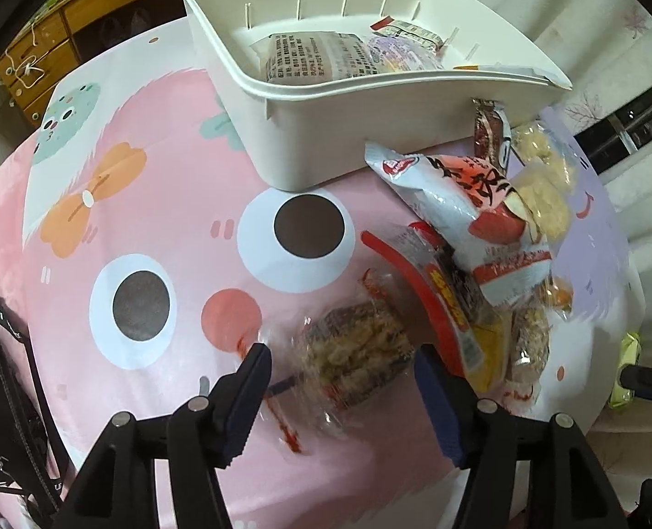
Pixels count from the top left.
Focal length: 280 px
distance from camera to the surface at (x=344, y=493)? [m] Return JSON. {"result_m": 0.124}
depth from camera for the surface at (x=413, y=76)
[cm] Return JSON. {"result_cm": 9.9}
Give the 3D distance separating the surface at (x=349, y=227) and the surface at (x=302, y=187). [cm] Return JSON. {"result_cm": 3.8}
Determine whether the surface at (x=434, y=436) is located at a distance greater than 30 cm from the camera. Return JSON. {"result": false}
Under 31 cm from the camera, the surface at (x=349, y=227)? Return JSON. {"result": true}
